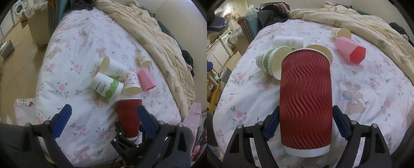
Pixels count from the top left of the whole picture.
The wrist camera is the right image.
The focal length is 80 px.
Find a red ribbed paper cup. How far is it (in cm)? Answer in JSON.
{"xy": [306, 102], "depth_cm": 7.8}
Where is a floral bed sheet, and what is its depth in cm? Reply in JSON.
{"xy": [375, 80], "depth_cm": 16.0}
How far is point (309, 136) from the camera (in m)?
0.065
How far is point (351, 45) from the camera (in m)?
0.165
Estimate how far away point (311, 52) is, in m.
0.101
